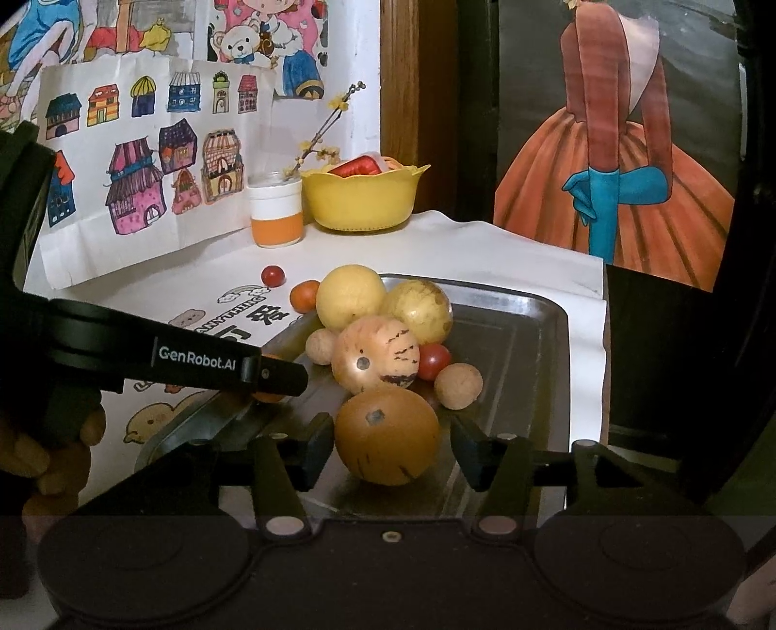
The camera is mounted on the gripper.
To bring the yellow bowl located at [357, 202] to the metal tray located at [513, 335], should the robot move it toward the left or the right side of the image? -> right
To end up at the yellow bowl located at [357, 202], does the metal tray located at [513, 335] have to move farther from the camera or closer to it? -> farther
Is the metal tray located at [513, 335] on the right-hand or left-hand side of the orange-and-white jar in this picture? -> right
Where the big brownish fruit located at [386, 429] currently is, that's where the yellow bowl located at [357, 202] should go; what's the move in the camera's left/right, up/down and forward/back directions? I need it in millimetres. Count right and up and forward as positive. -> (47, -220, -365)
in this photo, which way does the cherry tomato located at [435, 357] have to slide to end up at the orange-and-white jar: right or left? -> left
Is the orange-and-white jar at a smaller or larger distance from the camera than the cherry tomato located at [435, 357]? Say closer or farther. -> farther
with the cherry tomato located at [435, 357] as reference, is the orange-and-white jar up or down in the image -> up
